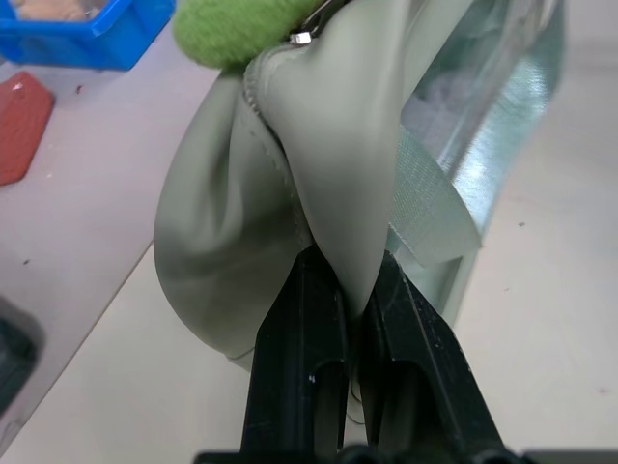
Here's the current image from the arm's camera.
(1) Taking point <512, 209> as the closer one, how much farther is point <81, 307>, in centimetres?
Solution: 5.4 cm
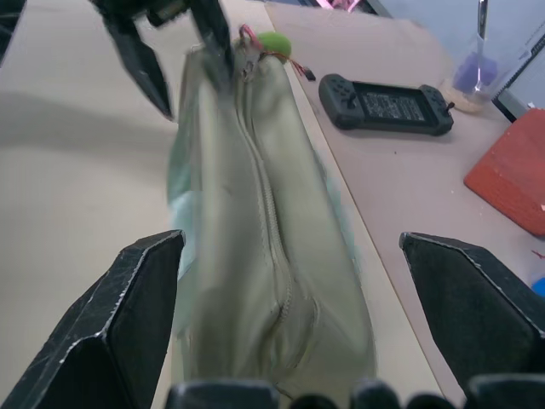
(2) Taking point <278, 161> as the closer one, how much farther is point <387, 113>, in centimetres?
Solution: 31.5 cm
